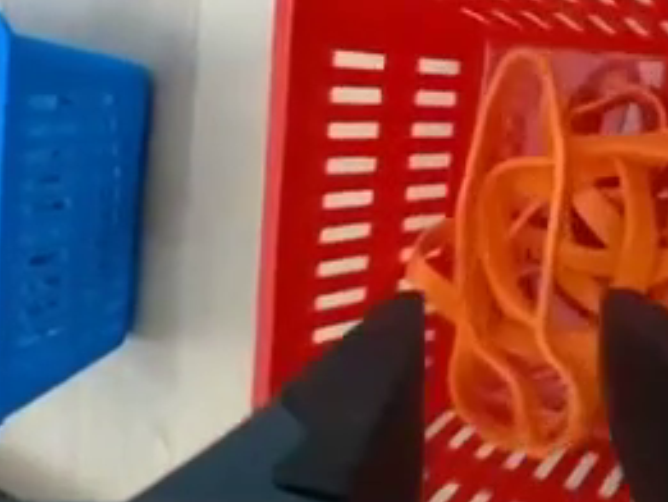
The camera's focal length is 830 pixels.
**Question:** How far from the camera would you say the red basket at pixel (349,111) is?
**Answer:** Somewhere near 16.5 centimetres.

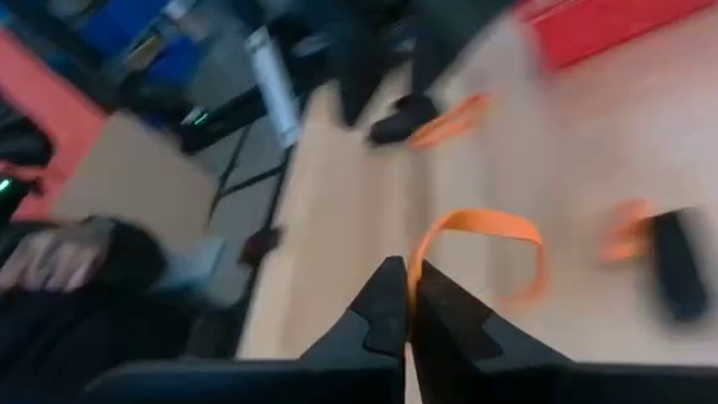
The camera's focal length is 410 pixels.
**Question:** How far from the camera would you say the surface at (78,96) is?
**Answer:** Somewhere near 213.3 centimetres.

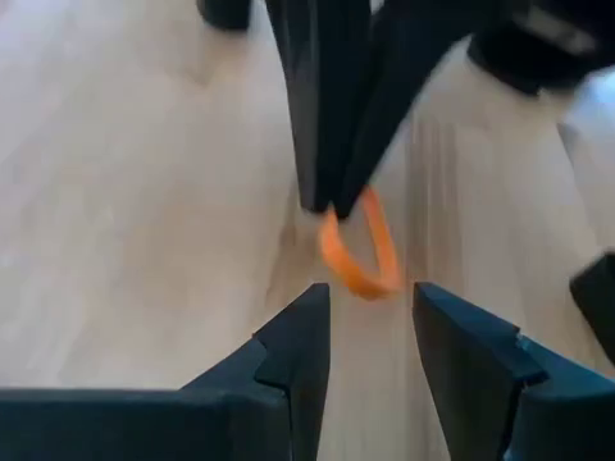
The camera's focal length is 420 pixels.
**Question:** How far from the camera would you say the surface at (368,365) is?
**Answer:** Somewhere near 12.6 centimetres.

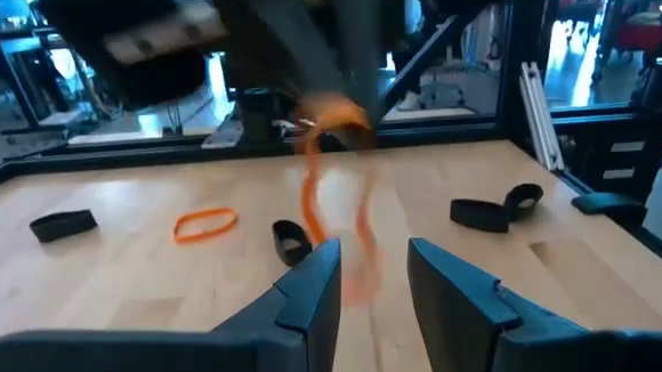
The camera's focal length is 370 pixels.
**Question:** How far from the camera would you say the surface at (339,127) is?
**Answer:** Somewhere near 10.8 centimetres.

